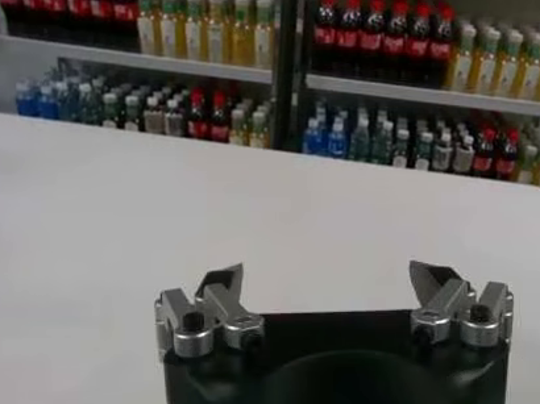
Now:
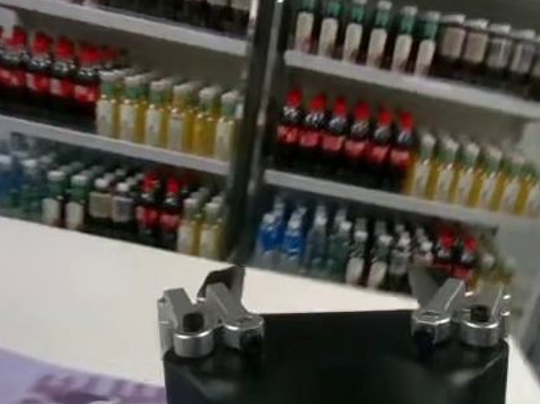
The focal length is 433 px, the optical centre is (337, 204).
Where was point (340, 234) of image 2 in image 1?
[383, 134]
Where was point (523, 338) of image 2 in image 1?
out of view
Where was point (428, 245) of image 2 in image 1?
[470, 139]
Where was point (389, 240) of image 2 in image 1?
[430, 136]
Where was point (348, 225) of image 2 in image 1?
[390, 125]
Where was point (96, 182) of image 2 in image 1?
[147, 100]
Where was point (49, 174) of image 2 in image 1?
[104, 97]
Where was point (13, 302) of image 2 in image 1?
[135, 190]
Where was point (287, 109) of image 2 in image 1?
[323, 10]
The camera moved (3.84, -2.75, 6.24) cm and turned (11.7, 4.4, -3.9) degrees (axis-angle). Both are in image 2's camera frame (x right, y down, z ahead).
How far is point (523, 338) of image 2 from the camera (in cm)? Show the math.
Same point in image 1: out of view, so can't triangulate
Estimated depth ≈ 128.3 cm
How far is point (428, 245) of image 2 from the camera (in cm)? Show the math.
Same point in image 1: (470, 139)
Lens distortion: small
Corrected for the turn = (470, 139) rotated by (-11.7, -4.4, 3.9) degrees = (434, 236)
Parallax in y = 236 − 245 = -9 px, too small to triangulate
Estimated depth ≈ 142.4 cm
